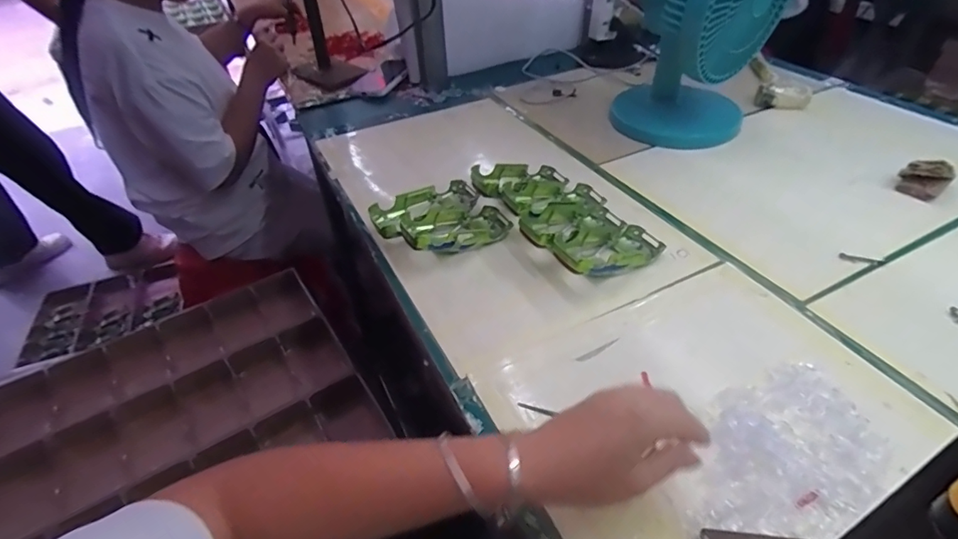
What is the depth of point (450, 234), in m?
0.560
